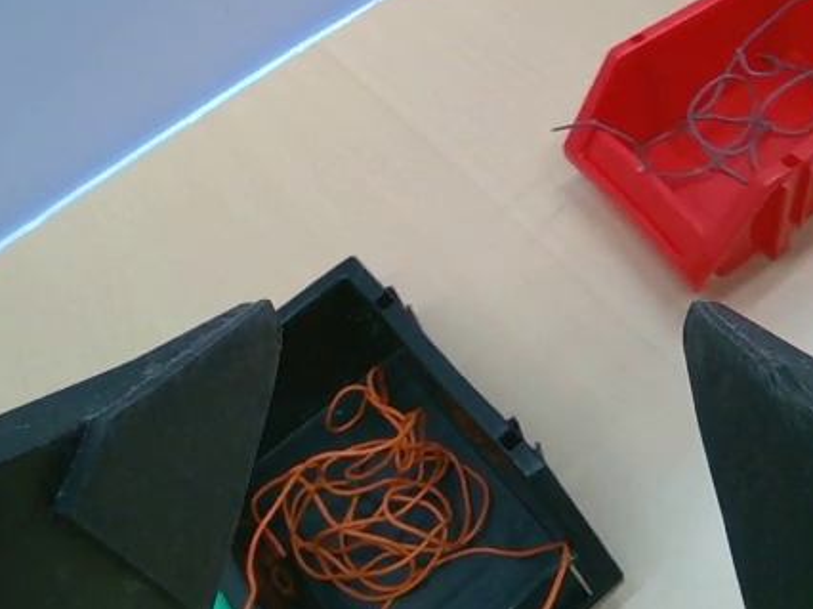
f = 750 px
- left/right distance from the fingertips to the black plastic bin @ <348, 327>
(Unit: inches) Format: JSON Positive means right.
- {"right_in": -2.8}
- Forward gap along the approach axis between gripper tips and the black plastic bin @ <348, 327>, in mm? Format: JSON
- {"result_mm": 111}
